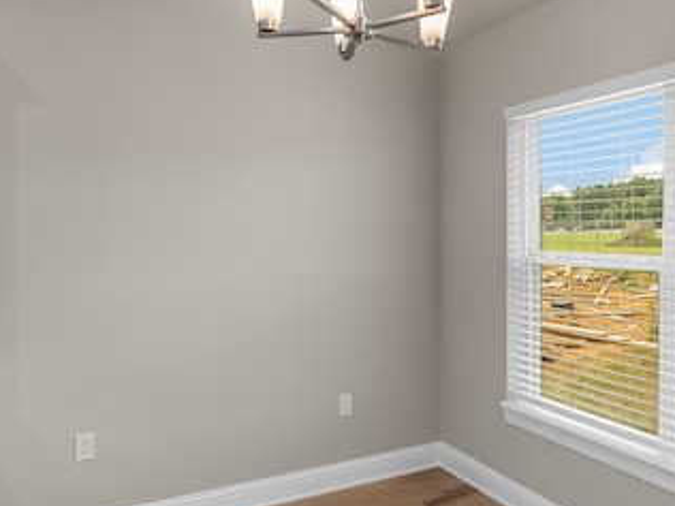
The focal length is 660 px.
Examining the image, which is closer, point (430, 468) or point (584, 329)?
point (584, 329)

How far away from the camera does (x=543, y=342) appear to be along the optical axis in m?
3.12

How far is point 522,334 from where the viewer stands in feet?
10.6

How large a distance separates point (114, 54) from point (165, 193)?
0.66 meters

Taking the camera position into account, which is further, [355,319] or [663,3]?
[355,319]

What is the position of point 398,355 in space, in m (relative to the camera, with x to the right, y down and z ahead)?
(0.37, 0.58, 3.76)

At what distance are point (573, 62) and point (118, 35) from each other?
206cm

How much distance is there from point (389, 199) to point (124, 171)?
4.45 ft

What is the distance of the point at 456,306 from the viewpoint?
146 inches

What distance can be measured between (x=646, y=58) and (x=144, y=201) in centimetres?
229

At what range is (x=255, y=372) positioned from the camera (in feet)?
11.3

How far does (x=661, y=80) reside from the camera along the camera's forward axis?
2319mm

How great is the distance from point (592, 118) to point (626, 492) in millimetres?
1589

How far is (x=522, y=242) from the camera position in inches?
127

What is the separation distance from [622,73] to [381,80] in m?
1.46

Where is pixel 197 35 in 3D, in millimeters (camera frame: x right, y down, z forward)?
(-644, -1044, 3255)

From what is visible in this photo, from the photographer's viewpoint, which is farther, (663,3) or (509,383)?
(509,383)

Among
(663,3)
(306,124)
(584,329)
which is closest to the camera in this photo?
(663,3)

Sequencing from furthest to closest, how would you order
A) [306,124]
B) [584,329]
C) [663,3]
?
1. [306,124]
2. [584,329]
3. [663,3]

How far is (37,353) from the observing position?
10.1 ft

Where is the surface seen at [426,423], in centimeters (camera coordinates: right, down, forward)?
(54, 100, 387)

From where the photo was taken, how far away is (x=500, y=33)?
128 inches

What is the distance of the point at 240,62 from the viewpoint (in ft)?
10.9
